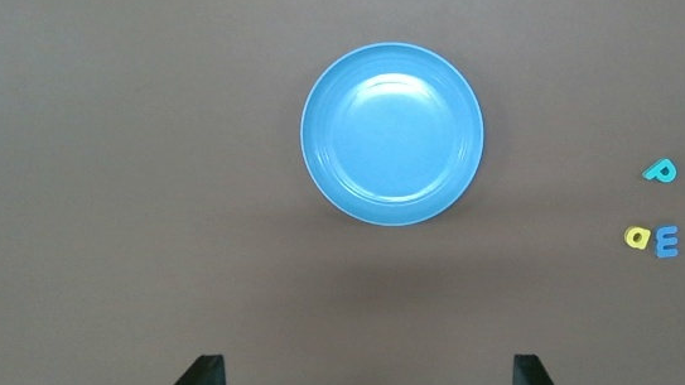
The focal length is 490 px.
> The blue plate: how wide, in centimetres?
19.8
